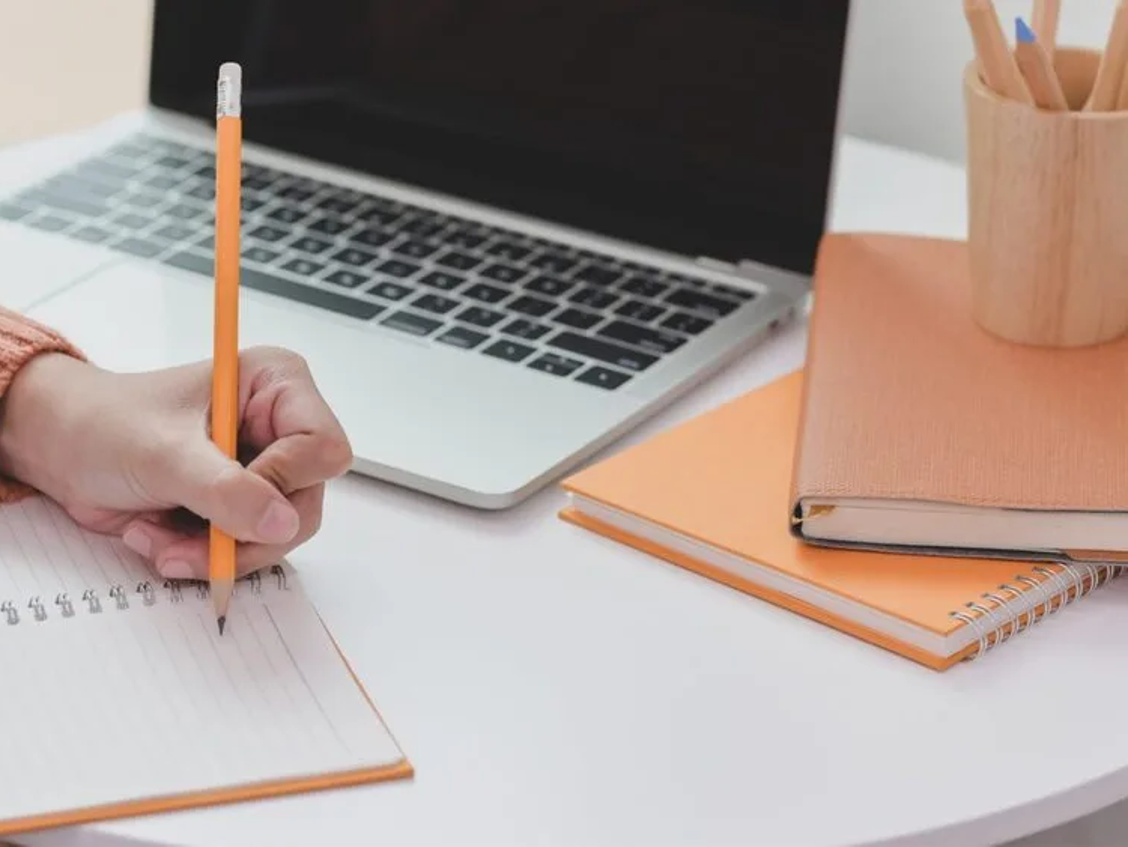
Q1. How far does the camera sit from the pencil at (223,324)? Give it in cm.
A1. Approximately 76.0 centimetres.

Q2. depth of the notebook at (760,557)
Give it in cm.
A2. Approximately 76.0 centimetres.

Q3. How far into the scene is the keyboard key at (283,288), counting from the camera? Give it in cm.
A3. Approximately 93.7 centimetres.

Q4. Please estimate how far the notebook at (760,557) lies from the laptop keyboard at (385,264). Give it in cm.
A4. Approximately 23.7 centimetres.

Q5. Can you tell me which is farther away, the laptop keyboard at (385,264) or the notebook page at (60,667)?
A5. The laptop keyboard.

